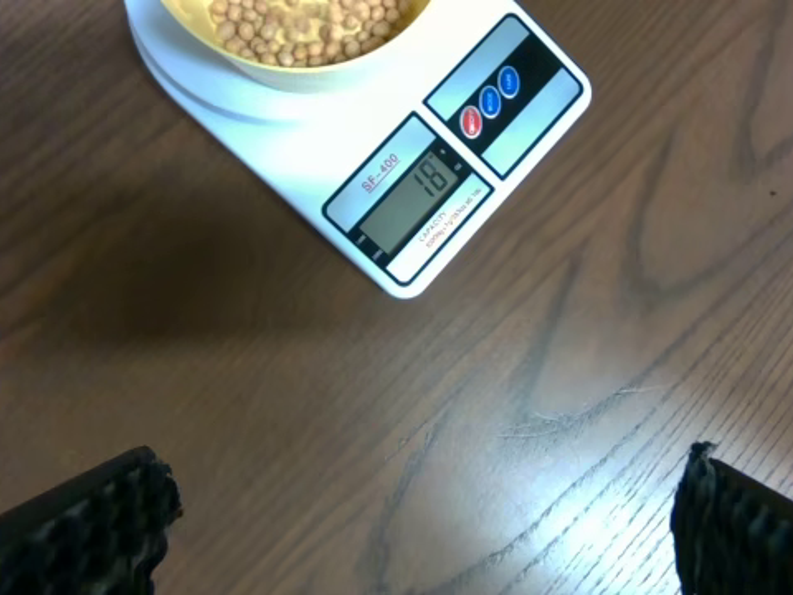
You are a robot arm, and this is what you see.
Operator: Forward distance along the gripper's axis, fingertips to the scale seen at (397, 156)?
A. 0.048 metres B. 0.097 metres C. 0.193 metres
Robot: C.
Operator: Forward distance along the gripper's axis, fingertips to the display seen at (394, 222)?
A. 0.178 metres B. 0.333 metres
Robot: A.
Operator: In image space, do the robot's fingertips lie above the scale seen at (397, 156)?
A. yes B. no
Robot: B.
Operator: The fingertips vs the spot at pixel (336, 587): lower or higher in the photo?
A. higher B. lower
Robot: A.
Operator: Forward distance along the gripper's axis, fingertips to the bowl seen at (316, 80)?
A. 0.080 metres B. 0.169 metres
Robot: B.
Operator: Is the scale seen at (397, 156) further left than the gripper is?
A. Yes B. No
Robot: A.
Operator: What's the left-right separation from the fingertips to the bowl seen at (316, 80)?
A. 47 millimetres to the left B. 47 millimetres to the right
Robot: A.
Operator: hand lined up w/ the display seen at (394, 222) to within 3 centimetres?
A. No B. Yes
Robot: B.
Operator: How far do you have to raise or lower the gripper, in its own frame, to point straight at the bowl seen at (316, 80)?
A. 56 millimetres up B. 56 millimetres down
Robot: A.
